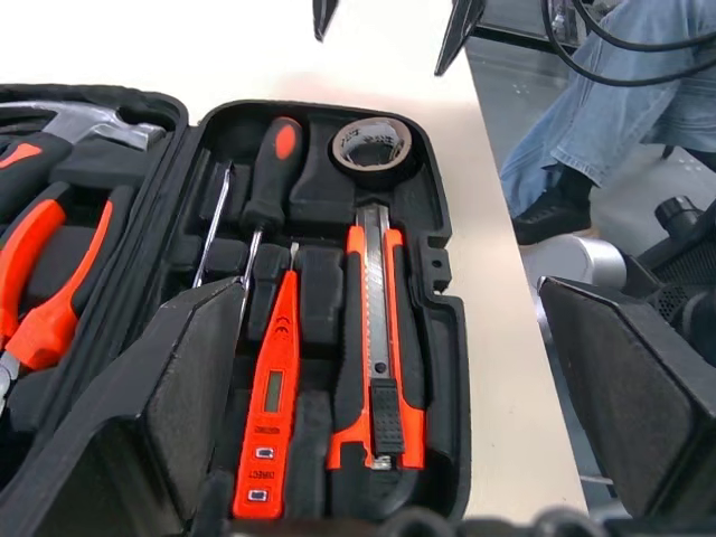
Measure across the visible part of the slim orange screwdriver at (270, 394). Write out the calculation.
Real span ≈ 1.8 cm
Edge pixels: (251, 392), (296, 397)
Apparent span = √((296 − 251)² + (397 − 392)²) = 45 px
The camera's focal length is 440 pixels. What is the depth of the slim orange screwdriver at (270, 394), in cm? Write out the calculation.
Depth = focal length × real span ÷ apparent span = 440 × 1.8 ÷ 45 = 17.6 cm
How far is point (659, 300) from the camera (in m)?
0.396
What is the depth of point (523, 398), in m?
0.205
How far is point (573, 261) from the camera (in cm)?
41.8
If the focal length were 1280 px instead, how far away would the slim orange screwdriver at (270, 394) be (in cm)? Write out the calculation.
Depth = focal length × real span ÷ apparent span = 1280 × 1.8 ÷ 45 = 51.2 cm
